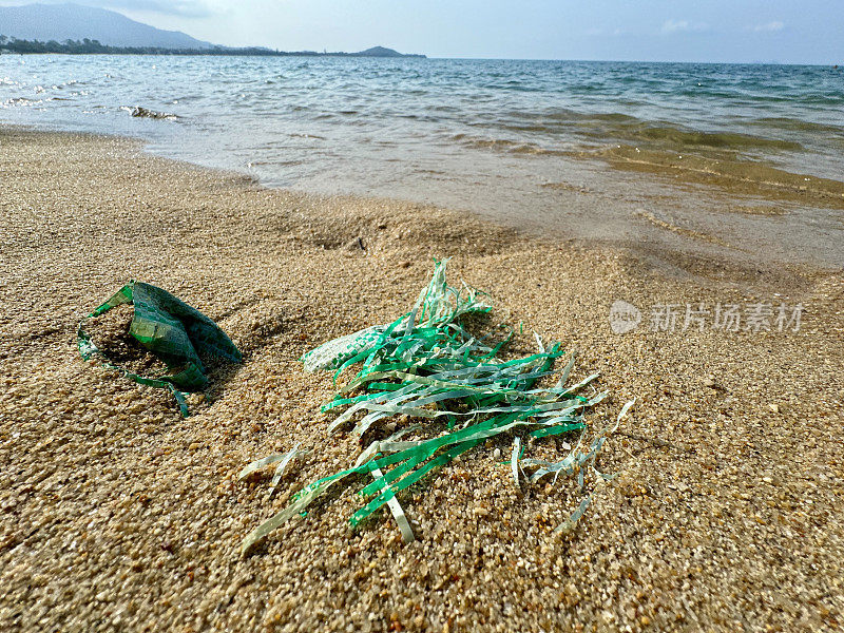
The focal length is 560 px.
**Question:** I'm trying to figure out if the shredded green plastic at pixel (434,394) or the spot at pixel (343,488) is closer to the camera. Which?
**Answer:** spot at pixel (343,488)

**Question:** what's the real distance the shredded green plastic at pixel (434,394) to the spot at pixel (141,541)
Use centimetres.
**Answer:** 11.9

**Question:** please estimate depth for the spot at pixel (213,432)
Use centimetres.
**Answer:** 22.4

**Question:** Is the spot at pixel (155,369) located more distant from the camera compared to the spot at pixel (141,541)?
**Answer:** yes

